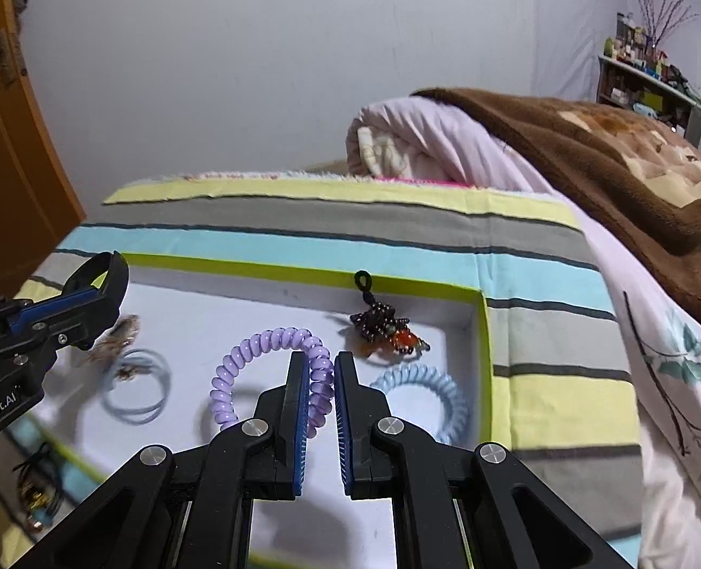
The depth of the spot at pixel <67, 79> is 0.665 meters.
Measured from the camera, the spot at pixel <506, 451> is 0.068 meters away.
The image puts the spot at pixel <75, 450> at a depth of 0.133 meters.
Measured from the camera, the spot at pixel <461, 420> is 0.150 meters away.
From where the picture was taken, the spot at pixel <268, 334> is about 0.137 meters away.
